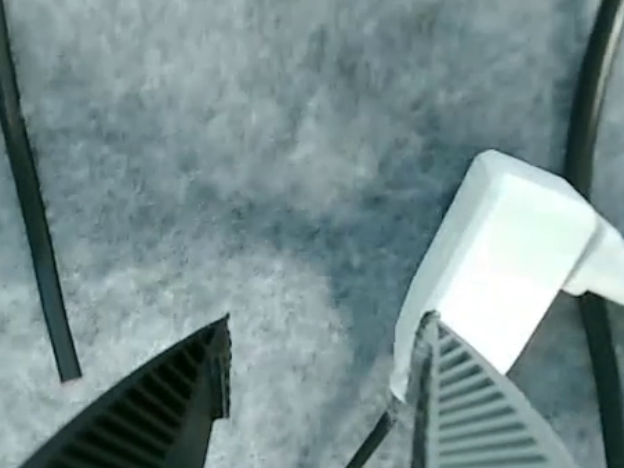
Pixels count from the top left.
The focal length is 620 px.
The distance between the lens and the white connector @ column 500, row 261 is 14.9 cm.
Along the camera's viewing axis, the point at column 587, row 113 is 15.3 cm out.
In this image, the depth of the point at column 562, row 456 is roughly 9.0 cm.
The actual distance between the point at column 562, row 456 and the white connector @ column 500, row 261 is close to 6.4 cm.
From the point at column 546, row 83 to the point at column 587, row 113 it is 1.2 cm.
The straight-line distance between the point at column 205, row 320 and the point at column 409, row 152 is 7.1 cm.
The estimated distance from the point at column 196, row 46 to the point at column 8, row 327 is 9.9 cm.
